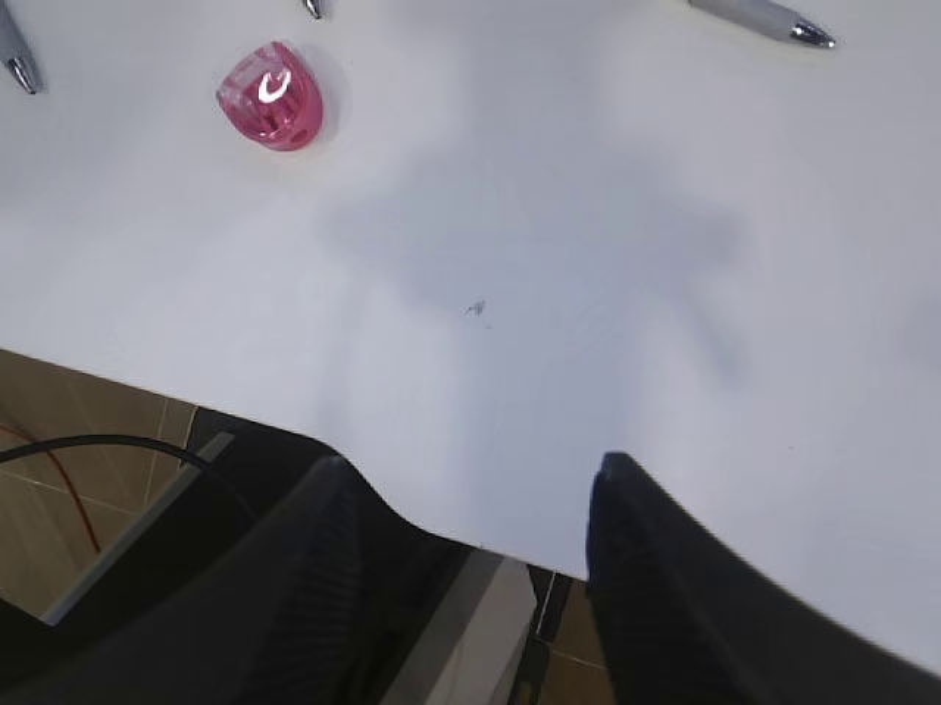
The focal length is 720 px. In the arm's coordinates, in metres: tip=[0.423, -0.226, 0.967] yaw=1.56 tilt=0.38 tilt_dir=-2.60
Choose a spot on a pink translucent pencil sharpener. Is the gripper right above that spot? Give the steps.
Pink translucent pencil sharpener: at (269, 96)
Where the gripper would land: (548, 342)
Offset right in the image: about -0.113 m
Offset up in the image: about 0.101 m
Image right, in the arm's axes = (cos(yaw), sin(yaw)) = (cos(1.56), sin(1.56)) = (0.011, 1.000)
Image up, in the arm's axes = (-sin(yaw), cos(yaw)) = (-1.000, 0.011)
Move = offset right * image right + offset up * image up = -0.113 * (0.011, 1.000) + 0.101 * (-1.000, 0.011) = (-0.102, -0.112) m
Target = tip + move = (0.423, -0.226) + (-0.102, -0.112) = (0.321, -0.338) m
Distance to move = sqrt((-0.102)^2 + (-0.112)^2) = 0.151 m
Lined up (within 0.02 m)? 0.151 >= 0.02, so no
